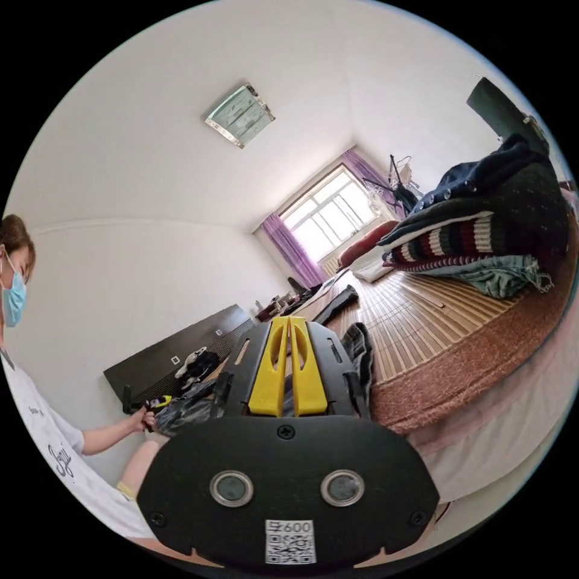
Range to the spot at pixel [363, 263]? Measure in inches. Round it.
around 30 in
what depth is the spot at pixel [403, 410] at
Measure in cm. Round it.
around 10 cm
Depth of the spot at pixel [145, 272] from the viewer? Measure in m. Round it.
around 1.75 m
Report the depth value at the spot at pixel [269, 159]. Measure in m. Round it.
around 2.70 m
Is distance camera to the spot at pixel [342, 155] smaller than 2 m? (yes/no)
no
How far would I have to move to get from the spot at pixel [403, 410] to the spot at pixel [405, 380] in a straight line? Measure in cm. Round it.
around 4 cm
